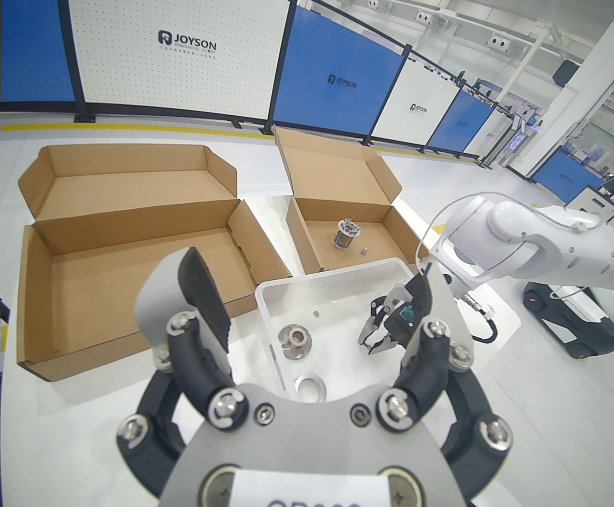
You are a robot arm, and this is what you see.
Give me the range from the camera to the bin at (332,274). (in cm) I'd say 39.2 cm.
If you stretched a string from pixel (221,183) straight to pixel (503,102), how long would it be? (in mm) Roughly 5144 mm in a straight line.
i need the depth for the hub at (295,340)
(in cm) 38.0 cm from the camera.
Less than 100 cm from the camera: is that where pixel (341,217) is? yes
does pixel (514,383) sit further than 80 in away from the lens no
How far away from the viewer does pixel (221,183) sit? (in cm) I'd say 53.5 cm.
